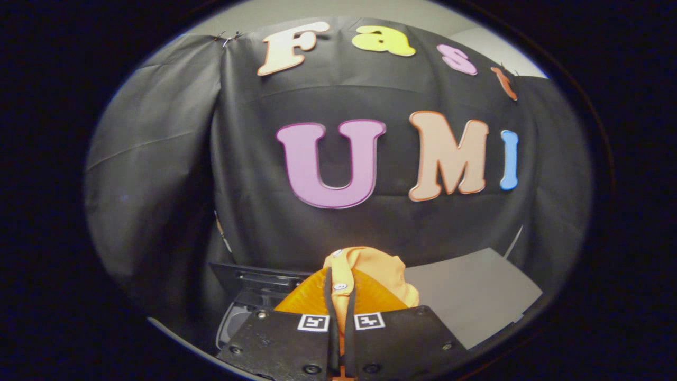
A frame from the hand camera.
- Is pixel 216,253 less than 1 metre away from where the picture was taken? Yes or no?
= Yes.
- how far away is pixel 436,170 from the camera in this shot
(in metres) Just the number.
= 0.451
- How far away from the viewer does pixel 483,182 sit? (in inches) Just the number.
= 18.2
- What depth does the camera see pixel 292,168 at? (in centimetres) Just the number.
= 50.0
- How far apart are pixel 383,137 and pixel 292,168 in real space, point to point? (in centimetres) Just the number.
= 28.4
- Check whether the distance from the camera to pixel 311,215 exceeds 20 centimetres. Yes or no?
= Yes.
